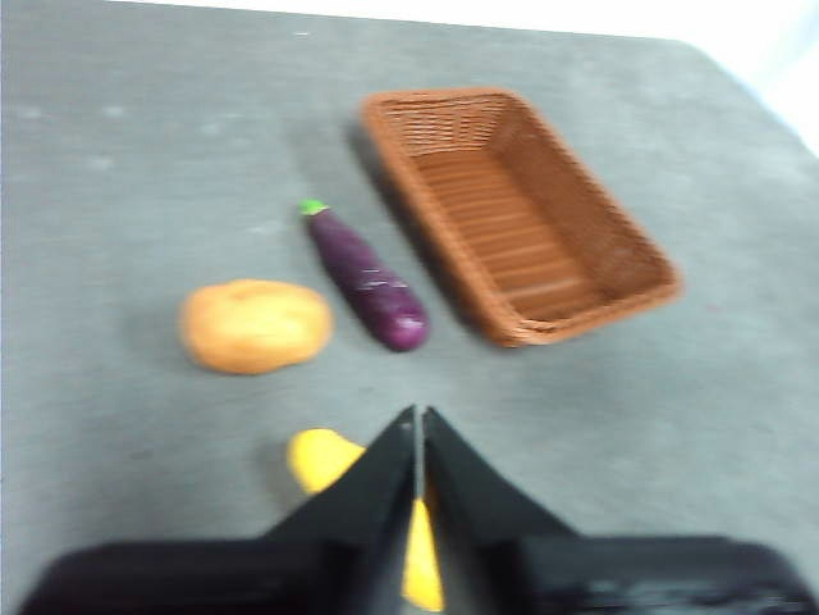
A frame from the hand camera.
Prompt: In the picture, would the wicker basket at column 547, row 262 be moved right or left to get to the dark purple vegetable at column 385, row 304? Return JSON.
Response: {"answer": "left"}

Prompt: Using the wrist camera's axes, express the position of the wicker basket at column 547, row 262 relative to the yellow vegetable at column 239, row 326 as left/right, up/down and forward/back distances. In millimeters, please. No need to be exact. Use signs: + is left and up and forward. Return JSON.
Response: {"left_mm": -227, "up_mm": 54, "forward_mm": 189}

